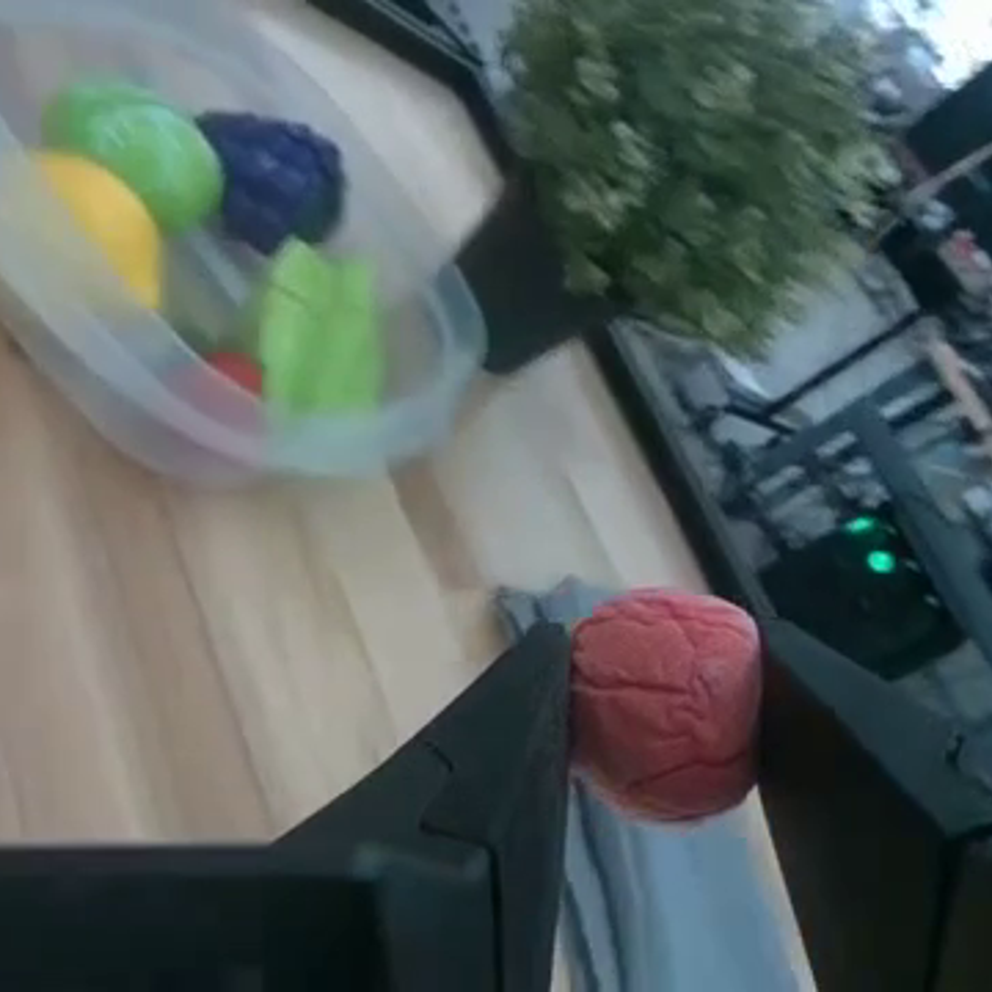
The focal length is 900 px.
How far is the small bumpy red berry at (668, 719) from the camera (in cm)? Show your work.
Physical size ≈ 2.5 cm
Opposite edges: (668, 591), (668, 819)
Apparent size = 819 − 591 = 228 px
Distance = focal length × physical size / apparent size = 900 × 2.5 / 228 = 9.9 cm
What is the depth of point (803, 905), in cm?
8.5
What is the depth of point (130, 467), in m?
0.256
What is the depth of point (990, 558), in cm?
292.1
